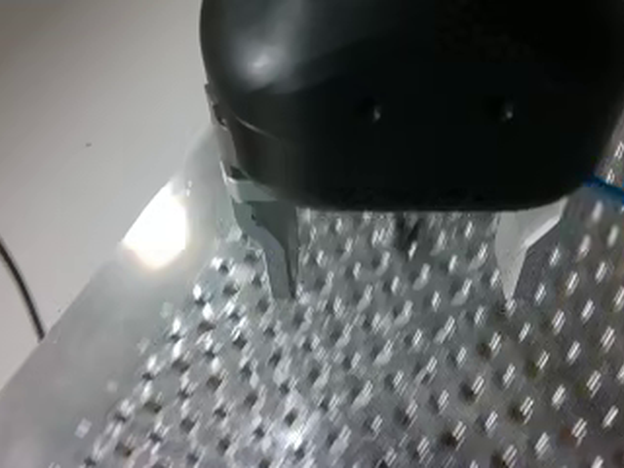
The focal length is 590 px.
- Ranking the spot at pixel (166, 194) and the spot at pixel (490, 221) by distance from the camera, which comes out farther?
- The spot at pixel (166, 194).
- Let me know the depth of the spot at pixel (570, 213). Use mm.
- About 268 mm.
- Give the depth of the spot at pixel (357, 324) relative to the camera. Use mm.
- About 261 mm.
- How much is the distance from the spot at pixel (461, 252) to the spot at pixel (490, 221) (mm)?
- About 22 mm.
- Say the depth of the spot at pixel (461, 252). Use mm.
- About 268 mm.
- Estimate the camera's range to the spot at pixel (69, 312). Use mm.
- About 297 mm.
